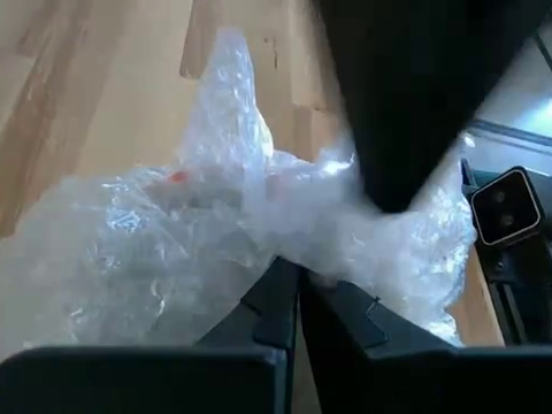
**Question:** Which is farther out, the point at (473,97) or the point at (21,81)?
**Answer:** the point at (21,81)

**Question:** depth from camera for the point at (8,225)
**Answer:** 15.8 centimetres

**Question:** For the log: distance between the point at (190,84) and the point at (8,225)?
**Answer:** 12.1 centimetres

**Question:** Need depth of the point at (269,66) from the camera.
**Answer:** 24.4 centimetres

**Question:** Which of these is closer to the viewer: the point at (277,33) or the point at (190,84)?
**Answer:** the point at (190,84)

